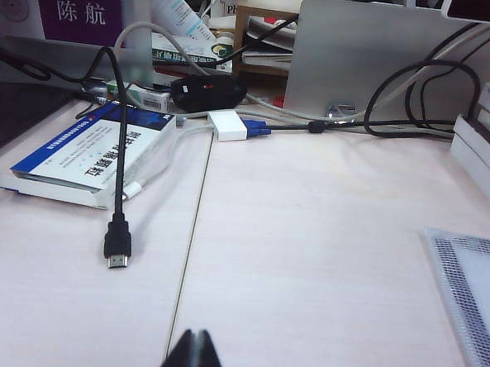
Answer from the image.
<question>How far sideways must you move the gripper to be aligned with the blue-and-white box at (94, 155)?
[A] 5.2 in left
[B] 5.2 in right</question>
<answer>A</answer>
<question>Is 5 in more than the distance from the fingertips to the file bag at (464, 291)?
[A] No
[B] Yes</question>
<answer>A</answer>
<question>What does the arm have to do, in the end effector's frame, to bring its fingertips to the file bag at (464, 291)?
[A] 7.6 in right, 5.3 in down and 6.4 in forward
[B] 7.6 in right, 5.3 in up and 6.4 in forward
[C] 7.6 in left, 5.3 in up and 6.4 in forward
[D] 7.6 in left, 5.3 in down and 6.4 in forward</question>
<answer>A</answer>
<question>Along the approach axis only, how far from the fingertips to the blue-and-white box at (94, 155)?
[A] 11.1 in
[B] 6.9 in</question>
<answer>A</answer>
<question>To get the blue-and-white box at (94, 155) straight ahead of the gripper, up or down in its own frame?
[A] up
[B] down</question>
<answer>B</answer>
